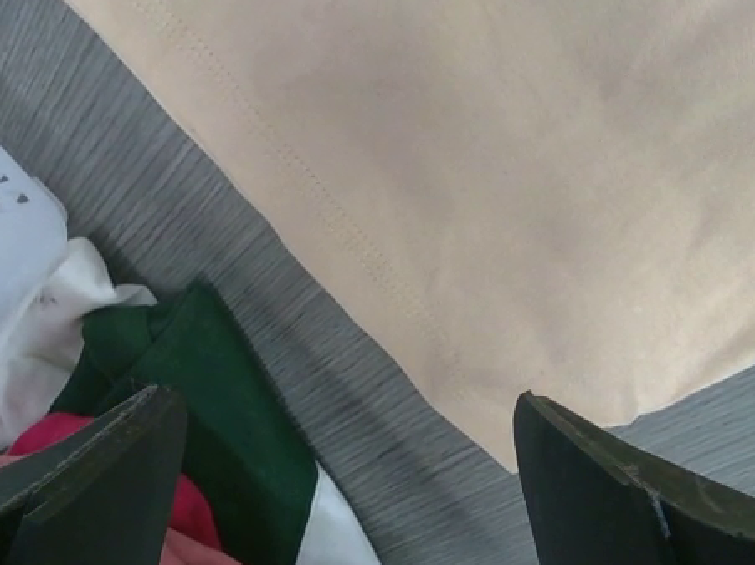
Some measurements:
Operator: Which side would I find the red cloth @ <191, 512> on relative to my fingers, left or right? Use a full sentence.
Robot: With respect to the fingers, the red cloth @ <191, 512> is located on the left.
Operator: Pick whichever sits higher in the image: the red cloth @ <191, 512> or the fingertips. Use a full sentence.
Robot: In the image, the fingertips appear higher than the red cloth @ <191, 512>.
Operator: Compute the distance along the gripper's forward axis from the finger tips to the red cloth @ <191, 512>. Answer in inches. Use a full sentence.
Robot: Ignoring sideways offset, the red cloth @ <191, 512> is ahead of the fingertips along the gripper's pointing direction by 0.9 inches.
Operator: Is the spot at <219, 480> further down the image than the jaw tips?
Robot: Yes.
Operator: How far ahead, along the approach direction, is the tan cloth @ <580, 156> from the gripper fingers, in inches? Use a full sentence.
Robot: Along the tool axis, the tan cloth @ <580, 156> sits beyond the tool tip by 2.6 inches.
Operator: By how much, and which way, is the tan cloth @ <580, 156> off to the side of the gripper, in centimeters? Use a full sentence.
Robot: The side offset from the fingertips to the tan cloth @ <580, 156> works out to 6.2 centimeters right.
